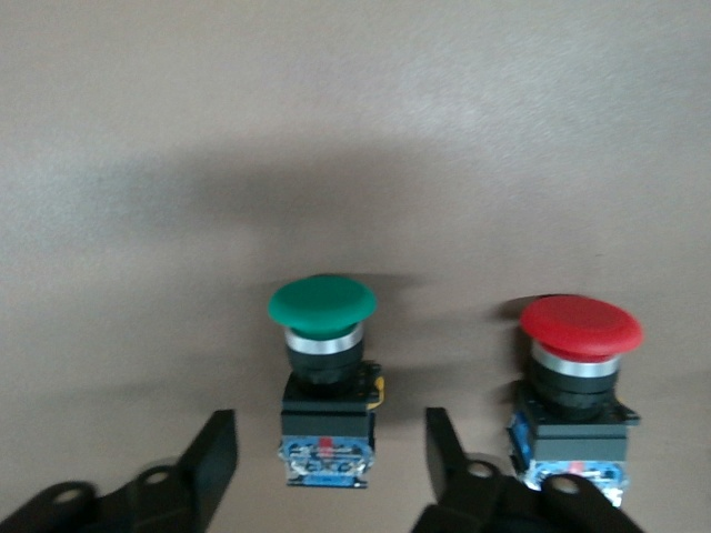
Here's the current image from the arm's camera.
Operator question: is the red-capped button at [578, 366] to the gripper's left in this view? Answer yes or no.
no
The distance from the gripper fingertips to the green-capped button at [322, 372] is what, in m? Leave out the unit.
0.024
